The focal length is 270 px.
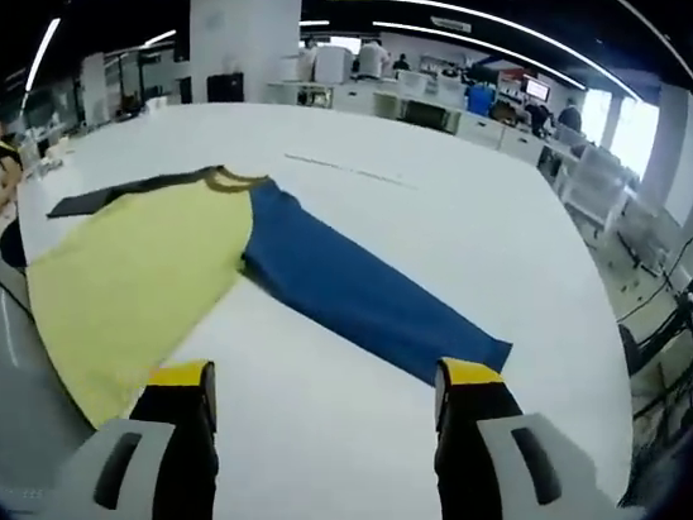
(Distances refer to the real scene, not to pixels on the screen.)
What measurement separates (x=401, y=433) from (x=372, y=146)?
665mm

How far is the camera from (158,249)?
0.962 feet

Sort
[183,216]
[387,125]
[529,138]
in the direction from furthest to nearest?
[529,138]
[387,125]
[183,216]

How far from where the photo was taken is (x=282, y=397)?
0.19 m

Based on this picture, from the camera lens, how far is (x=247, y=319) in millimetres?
243

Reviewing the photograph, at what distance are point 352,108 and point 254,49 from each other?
1.35 meters

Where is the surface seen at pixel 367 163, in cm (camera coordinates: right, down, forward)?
(4.8, -21.3, 56.7)

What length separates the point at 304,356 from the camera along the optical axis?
22.2 cm

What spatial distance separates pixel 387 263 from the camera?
1.064ft

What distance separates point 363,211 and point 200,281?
0.26 m

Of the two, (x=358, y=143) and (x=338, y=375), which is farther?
(x=358, y=143)

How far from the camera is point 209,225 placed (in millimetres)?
342

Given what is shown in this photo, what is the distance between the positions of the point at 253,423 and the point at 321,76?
8.814 feet

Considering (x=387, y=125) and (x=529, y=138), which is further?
(x=529, y=138)

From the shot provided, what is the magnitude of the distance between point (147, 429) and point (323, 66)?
272.8 cm

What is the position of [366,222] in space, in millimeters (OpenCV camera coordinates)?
(29, -55, 389)

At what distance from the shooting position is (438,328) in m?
0.25

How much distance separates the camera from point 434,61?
477.4 centimetres

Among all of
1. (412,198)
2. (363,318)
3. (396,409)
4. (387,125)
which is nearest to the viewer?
(396,409)

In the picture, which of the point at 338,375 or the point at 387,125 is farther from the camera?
the point at 387,125

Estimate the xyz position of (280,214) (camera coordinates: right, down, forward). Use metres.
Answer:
(-0.095, -0.065, 0.373)

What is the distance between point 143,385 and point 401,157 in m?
0.67

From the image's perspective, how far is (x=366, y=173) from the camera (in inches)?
20.61
